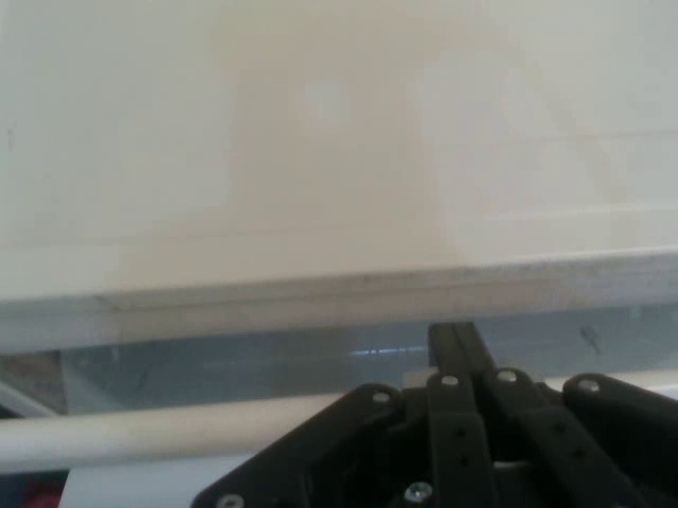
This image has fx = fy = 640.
(1) Point to the white handle bar.
Solution: <159, 433>
